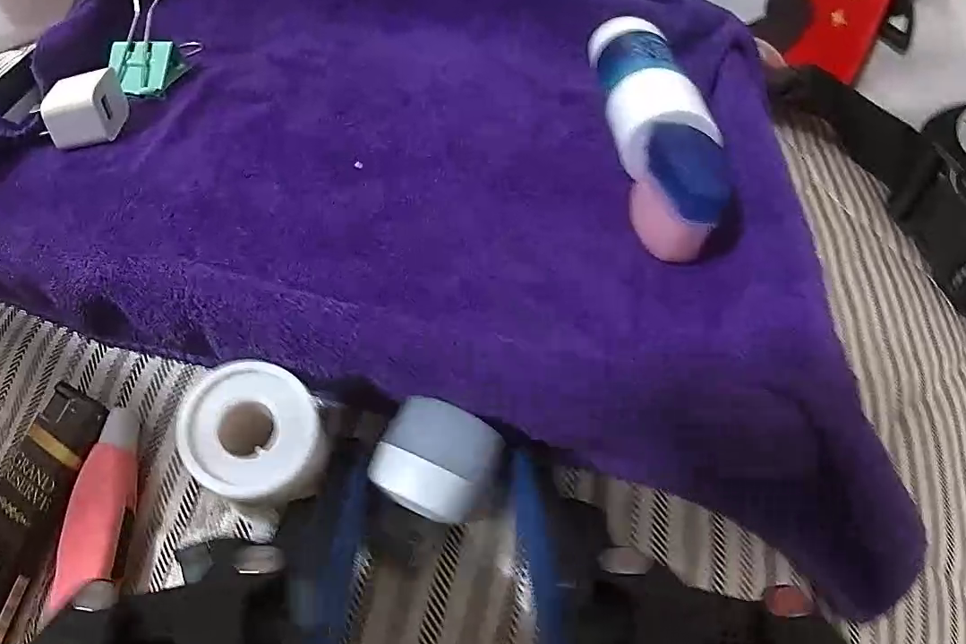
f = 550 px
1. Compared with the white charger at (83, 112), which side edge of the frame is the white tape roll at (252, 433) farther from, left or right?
left
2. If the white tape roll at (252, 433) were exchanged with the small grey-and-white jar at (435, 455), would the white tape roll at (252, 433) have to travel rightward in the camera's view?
yes
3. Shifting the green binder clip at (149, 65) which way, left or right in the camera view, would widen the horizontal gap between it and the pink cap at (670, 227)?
left
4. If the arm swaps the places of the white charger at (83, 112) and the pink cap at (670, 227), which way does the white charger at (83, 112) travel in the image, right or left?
right
